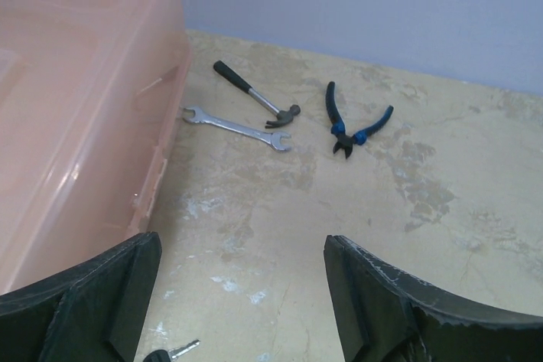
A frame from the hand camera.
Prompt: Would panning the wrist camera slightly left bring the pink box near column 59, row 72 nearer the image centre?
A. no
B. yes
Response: B

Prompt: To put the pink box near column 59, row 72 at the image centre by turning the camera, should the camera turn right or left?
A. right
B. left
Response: B

